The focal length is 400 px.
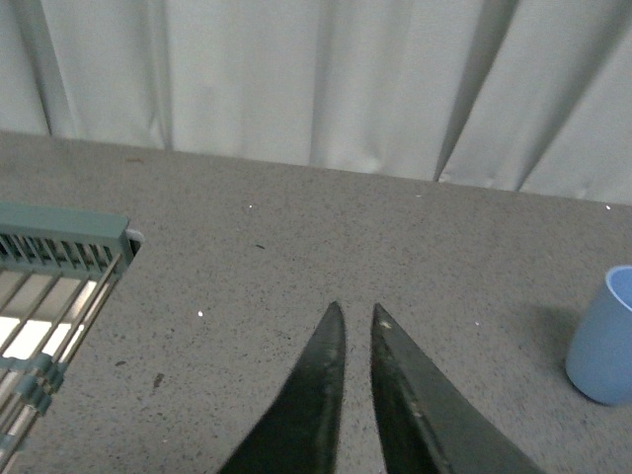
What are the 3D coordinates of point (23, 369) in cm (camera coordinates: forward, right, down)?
(34.7, -26.0, 11.3)

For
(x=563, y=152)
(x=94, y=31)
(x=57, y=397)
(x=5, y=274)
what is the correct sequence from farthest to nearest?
1. (x=563, y=152)
2. (x=94, y=31)
3. (x=5, y=274)
4. (x=57, y=397)

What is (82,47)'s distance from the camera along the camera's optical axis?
50.3 centimetres

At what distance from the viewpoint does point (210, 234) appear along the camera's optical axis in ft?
1.521

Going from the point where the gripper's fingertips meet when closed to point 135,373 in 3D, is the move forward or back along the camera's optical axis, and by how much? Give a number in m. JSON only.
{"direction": "forward", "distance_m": 0.226}

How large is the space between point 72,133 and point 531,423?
69.7 centimetres

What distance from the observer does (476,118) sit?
51.5 centimetres

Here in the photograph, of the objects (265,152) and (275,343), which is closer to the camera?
(275,343)

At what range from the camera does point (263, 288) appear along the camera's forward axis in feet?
1.336

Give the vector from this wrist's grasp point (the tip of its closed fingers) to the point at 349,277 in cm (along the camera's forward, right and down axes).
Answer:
(32.8, 2.6, 2.0)

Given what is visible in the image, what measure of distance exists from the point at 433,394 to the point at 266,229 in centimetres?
42.0

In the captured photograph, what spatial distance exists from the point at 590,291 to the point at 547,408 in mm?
180

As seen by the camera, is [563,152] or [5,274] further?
[563,152]

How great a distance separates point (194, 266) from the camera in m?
0.424

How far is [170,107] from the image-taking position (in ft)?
1.832

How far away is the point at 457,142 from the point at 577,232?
0.203 m

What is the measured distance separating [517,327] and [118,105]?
0.586 m

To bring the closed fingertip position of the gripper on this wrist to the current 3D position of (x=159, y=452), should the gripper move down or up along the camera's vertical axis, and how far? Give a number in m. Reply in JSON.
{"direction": "down", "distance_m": 0.135}

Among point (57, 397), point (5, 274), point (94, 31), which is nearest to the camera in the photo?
point (57, 397)

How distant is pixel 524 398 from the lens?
0.344 meters

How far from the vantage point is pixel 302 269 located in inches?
17.09

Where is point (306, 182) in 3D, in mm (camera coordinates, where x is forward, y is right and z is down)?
(564, -13, -86)

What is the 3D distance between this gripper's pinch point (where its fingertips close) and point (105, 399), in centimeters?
29.4

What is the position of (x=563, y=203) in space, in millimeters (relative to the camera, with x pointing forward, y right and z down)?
(582, 369, -58)

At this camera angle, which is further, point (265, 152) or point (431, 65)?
point (265, 152)

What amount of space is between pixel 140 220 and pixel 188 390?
0.774 feet

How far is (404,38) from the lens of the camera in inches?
18.34
